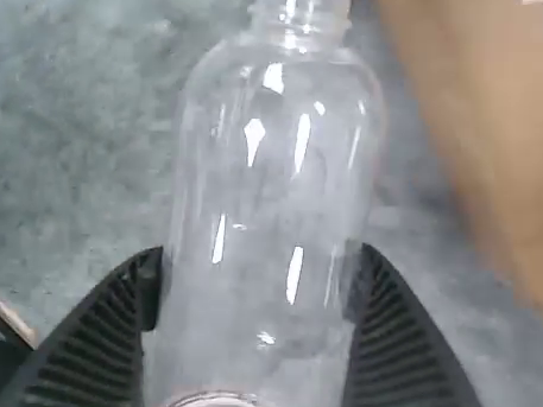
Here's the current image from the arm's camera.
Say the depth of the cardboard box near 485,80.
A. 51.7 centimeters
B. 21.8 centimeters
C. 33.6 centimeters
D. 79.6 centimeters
B
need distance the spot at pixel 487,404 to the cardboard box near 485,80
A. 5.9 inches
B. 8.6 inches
A
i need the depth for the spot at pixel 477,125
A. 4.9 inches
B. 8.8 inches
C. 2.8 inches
B
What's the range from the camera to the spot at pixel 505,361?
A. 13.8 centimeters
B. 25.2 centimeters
B
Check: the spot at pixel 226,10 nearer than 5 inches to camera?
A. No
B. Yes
A
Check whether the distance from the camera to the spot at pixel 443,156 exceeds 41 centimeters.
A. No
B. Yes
A
